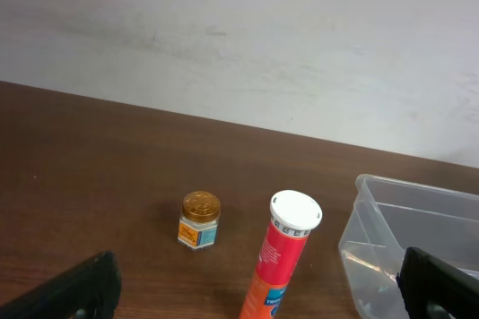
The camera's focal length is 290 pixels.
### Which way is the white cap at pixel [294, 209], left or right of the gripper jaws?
Right.

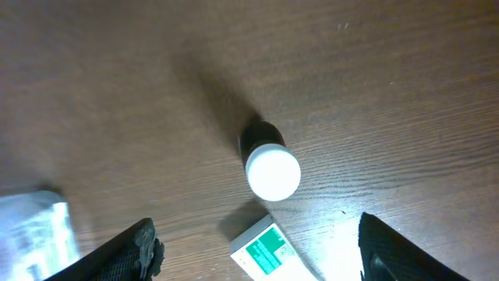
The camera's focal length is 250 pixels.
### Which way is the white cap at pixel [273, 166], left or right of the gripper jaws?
Right.

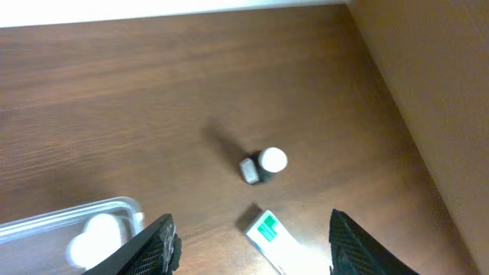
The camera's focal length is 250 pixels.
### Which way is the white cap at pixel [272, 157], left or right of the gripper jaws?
Right.

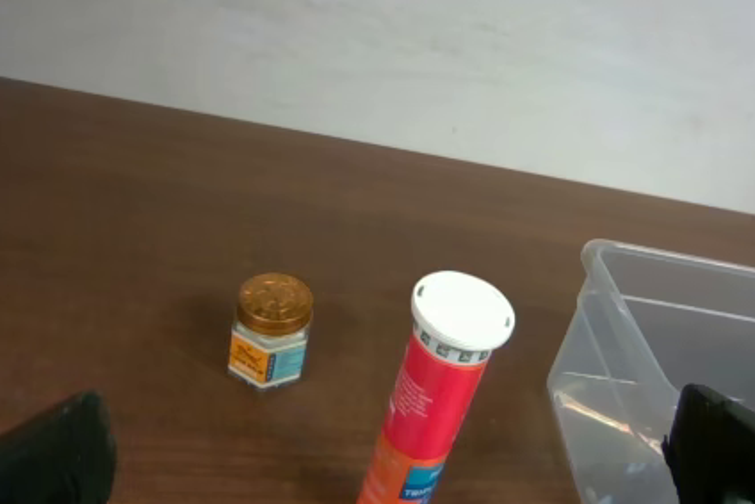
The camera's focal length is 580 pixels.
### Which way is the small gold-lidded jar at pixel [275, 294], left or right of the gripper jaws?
Left.

